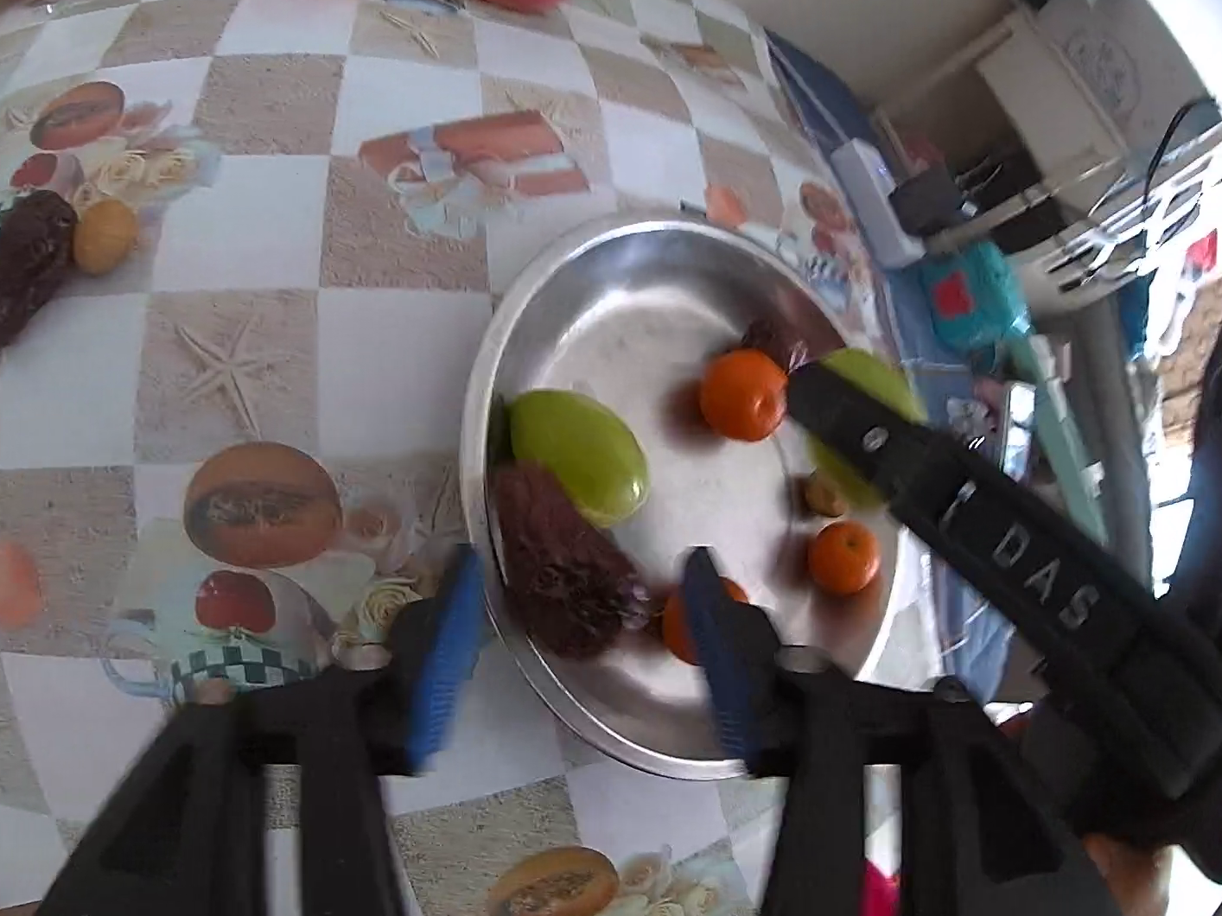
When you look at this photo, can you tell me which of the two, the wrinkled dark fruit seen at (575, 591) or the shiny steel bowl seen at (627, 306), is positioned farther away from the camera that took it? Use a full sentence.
When the wrinkled dark fruit seen at (575, 591) and the shiny steel bowl seen at (627, 306) are compared by camera distance, the farther is the shiny steel bowl.
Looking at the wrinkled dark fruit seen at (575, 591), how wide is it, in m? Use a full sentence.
From the image, the width of the wrinkled dark fruit seen at (575, 591) is estimated at 0.031 metres.
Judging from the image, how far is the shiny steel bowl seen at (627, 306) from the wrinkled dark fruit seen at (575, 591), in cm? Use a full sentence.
As the crow flies, the shiny steel bowl seen at (627, 306) to the wrinkled dark fruit seen at (575, 591) is 13.4 centimetres.
